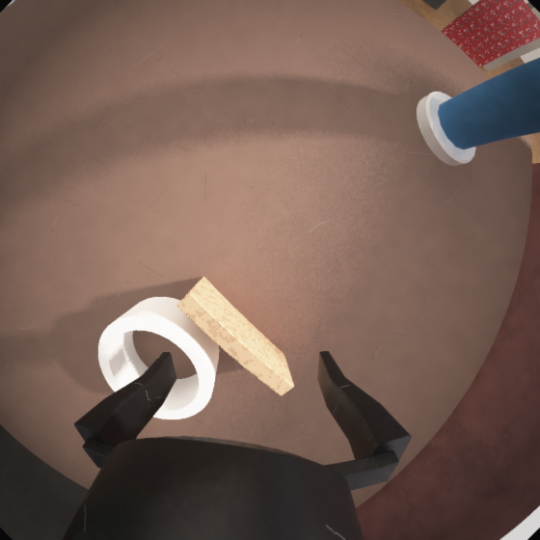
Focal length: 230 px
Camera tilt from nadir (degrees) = 11 degrees
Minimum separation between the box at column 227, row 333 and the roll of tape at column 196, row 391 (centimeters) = 1.3 cm
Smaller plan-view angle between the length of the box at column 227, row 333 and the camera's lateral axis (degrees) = 48 degrees
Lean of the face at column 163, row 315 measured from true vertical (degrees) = 1 degree
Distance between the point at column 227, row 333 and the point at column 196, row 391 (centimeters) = 7.0 cm
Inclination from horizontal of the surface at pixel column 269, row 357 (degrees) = 90 degrees
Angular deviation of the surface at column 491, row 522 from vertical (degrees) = 0 degrees
